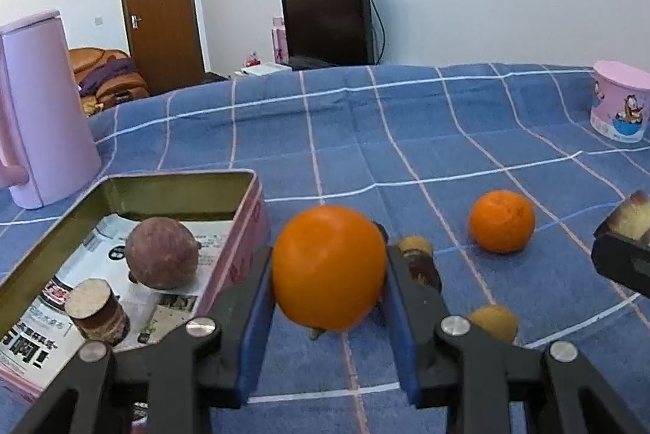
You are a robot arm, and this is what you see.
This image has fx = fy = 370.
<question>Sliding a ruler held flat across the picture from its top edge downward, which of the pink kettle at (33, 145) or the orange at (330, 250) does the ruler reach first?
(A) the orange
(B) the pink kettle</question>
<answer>(B) the pink kettle</answer>
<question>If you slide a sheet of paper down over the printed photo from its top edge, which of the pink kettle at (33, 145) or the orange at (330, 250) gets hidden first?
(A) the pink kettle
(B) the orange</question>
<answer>(A) the pink kettle</answer>
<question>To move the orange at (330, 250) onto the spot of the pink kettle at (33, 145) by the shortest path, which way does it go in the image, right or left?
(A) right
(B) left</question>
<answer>(B) left</answer>
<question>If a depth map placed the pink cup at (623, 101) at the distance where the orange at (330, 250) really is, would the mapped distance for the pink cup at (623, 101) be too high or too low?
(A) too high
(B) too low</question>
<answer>(B) too low</answer>
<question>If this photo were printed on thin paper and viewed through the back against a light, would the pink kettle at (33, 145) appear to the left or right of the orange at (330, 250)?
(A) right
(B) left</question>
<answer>(A) right</answer>
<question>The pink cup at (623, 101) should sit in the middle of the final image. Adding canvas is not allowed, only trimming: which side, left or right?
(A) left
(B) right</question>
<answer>(A) left</answer>
